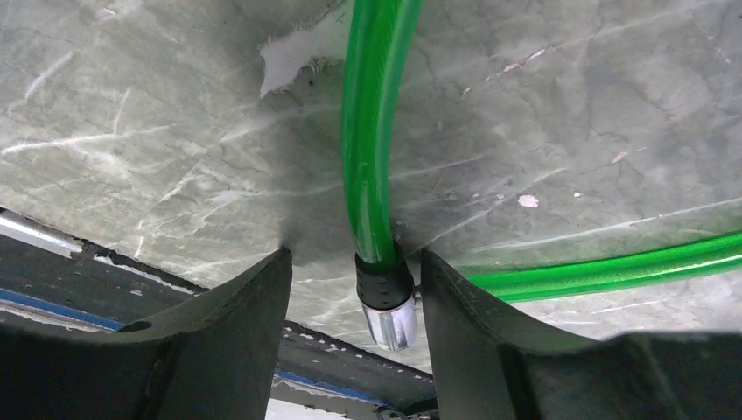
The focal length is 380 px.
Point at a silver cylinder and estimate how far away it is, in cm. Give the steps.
Position in the image: (393, 324)
Endpoints: (368, 327), (415, 322)
Size in the image = sqrt((415 - 368)**2 + (327 - 322)**2) = 47 px
Real size ~ 1.9 cm
Depth = focal length * real size / size in the image = 380 * 1.9 / 47 = 15.4 cm
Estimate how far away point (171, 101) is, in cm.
9.6
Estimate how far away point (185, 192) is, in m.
0.123
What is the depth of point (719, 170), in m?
0.115
